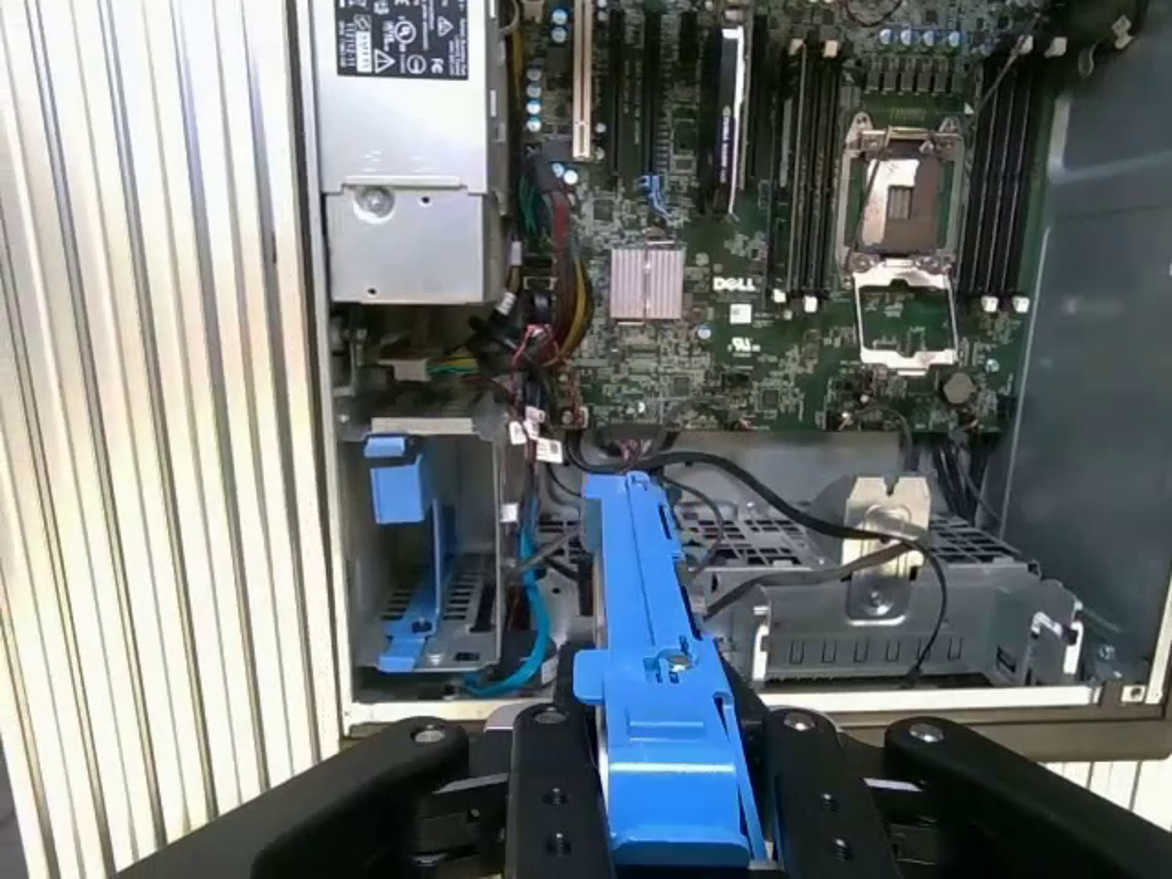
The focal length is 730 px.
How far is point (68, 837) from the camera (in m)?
0.554
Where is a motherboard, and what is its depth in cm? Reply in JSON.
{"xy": [799, 182], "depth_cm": 44.3}
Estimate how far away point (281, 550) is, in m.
0.515
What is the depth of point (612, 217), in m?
0.445
